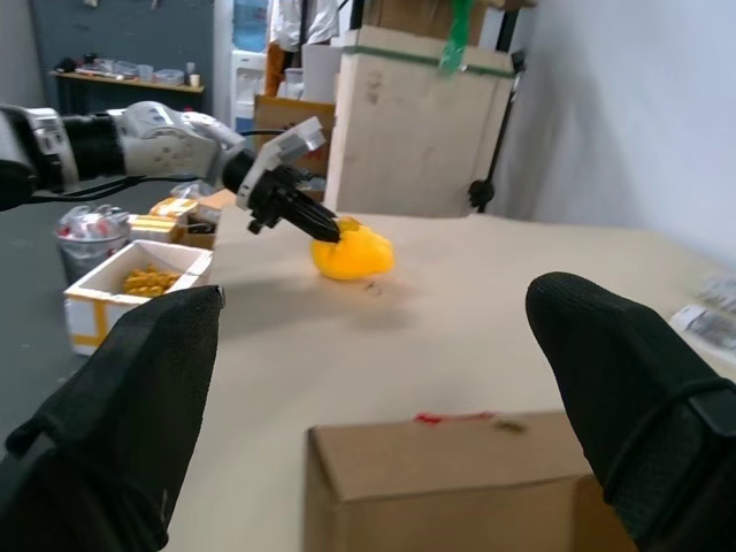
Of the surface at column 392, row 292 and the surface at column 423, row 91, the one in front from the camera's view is the surface at column 392, row 292.
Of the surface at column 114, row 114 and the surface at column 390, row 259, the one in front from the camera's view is the surface at column 114, row 114.
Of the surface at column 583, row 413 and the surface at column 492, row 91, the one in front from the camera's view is the surface at column 583, row 413.
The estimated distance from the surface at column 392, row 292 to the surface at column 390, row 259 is 0.04 meters.
